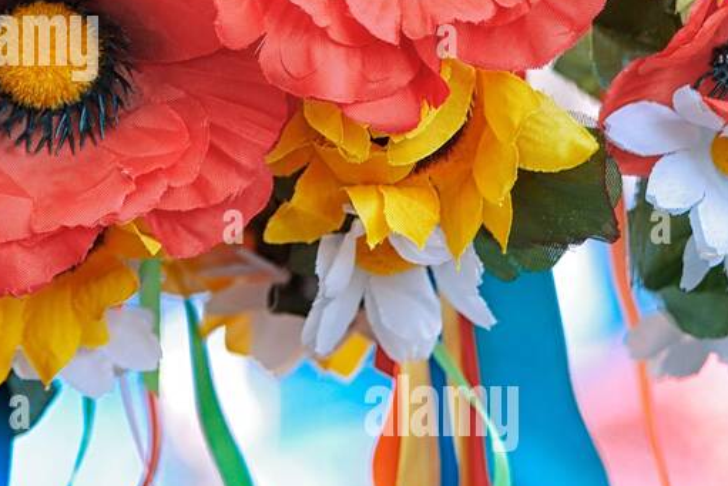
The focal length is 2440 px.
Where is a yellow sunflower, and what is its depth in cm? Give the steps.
Position in the image: (426, 163)
Opposite edges: (274, 211), (584, 130)
Apparent size = √((584 − 274)² + (211 − 130)²) = 320 px
Actual size ≈ 6.5 cm
Depth = focal length × actual size / apparent size = 2440 × 6.5 / 320 = 49.6 cm
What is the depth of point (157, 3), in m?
0.462
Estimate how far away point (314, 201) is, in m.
0.498
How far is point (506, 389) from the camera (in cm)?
56.9
